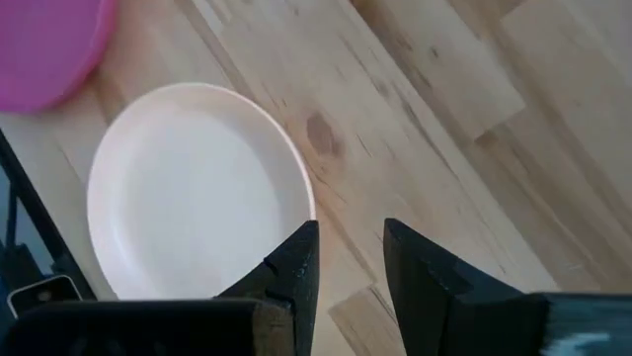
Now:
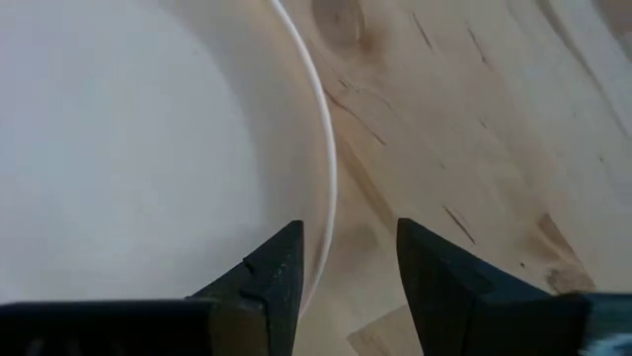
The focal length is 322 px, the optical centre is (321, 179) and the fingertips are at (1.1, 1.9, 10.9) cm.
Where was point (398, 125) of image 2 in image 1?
[352, 191]
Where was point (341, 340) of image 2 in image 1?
[324, 313]
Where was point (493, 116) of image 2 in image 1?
[400, 186]
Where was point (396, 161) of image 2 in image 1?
[351, 211]
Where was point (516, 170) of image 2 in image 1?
[415, 217]
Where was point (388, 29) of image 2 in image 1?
[345, 142]
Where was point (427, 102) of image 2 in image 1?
[366, 179]
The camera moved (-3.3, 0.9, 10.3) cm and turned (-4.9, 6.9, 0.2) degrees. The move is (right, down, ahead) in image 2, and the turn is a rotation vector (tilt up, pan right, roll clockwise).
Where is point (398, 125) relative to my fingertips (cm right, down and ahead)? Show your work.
In image 1: (352, 191)
Lens distortion: small
Corrected for the turn = (352, 191) rotated by (4.9, -6.9, -0.2) degrees = (313, 163)
Parallax in x = 313 - 398 = -85 px
Pixels from centre = 313 - 321 = -8 px
Depth = (focal length · move right - pixels from centre · move ahead) / parallax = (322 · (-3.3) - (-8) · 10.3) / (-85) = (-1062.6 - (-82.4)) / (-85) = -980.2 / (-85) = 11.5 cm
Right of the camera = (x - centre x) · depth / focal length = (398 - 321) · 11.5 / 322 = 2.8 cm
Down from the camera = (y - centre y) · depth / focal length = (125 - 179) · 11.5 / 322 = -1.9 cm
Offset = (right, down, depth) - fingertips = (2.8, -1.9, 11.5) - (1.1, 1.9, 10.9) = (1.7, -3.8, 0.6) cm
Between the fingers? no
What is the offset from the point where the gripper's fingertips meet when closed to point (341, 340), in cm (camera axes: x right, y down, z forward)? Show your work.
In image 1: (324, 313)
Lens distortion: small
Corrected for the turn = (324, 313) rotated by (4.9, -6.9, -0.2) degrees = (286, 282)
Parallax in y = 282 - 340 = -58 px
Pixels from centre = 282 - 179 = 103 px
Depth = (focal length · move down - pixels from centre · move ahead) / parallax = (322 · 0.9 - 103 · 10.3) / (-58) = (289.8 - 1060.9) / (-58) = -771.1 / (-58) = 13.3 cm
Right of the camera = (x - centre x) · depth / focal length = (341 - 321) · 13.3 / 322 = 0.8 cm
Down from the camera = (y - centre y) · depth / focal length = (340 - 179) · 13.3 / 322 = 6.7 cm
Offset = (right, down, depth) - fingertips = (0.8, 6.7, 13.3) - (1.1, 1.9, 10.9) = (-0.3, 4.8, 2.4) cm
Between the fingers? no
